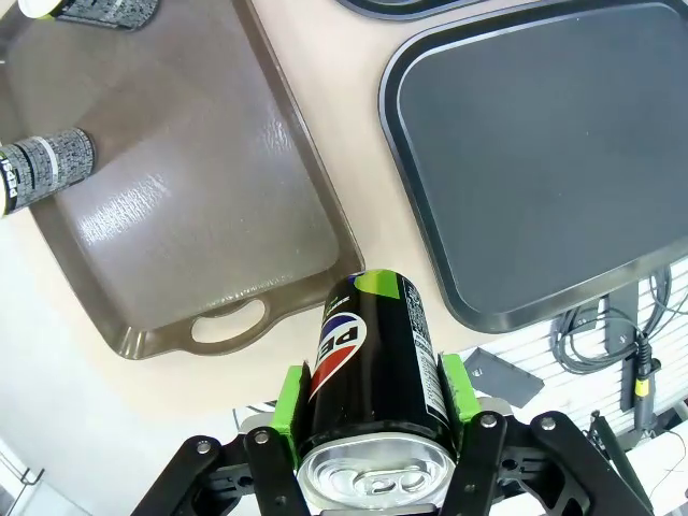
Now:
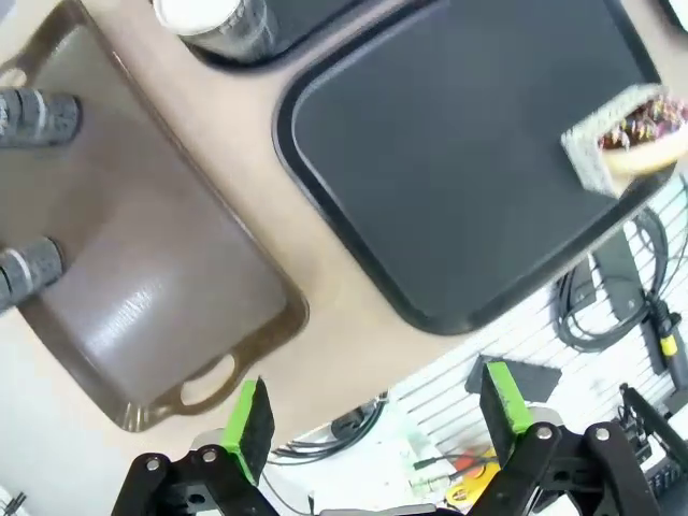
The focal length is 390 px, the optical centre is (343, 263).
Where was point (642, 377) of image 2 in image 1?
[609, 408]
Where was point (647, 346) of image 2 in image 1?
[622, 382]
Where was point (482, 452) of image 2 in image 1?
hidden
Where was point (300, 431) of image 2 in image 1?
hidden
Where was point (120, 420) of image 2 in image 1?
[117, 343]
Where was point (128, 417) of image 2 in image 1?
[127, 341]
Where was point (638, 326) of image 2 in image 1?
[621, 361]
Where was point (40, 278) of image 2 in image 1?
[67, 177]
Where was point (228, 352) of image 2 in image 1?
[259, 297]
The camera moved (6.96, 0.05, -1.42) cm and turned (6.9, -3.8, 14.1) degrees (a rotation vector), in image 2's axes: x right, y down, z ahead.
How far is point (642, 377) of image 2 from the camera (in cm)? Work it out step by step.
Match in image 1: (609, 408)
Lens distortion: too large to triangulate
Estimated depth ≈ 55.3 cm
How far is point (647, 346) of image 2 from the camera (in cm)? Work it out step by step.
Match in image 1: (622, 382)
Lens distortion: too large to triangulate
Estimated depth ≈ 52.8 cm
